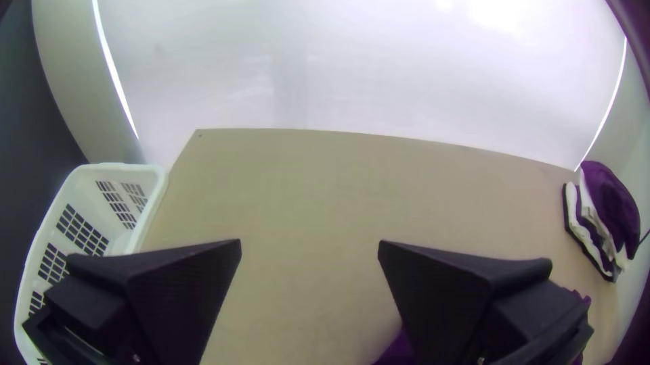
| nearest pick (point column 290, row 175, point column 304, row 343) | Point column 304, row 343. |
| point column 297, row 255 z-depth | 287 mm. |
| nearer item, point column 401, row 224 vs point column 273, row 40 | Point column 401, row 224. |
| closer: point column 291, row 218 or point column 422, row 300 | Point column 422, row 300. |
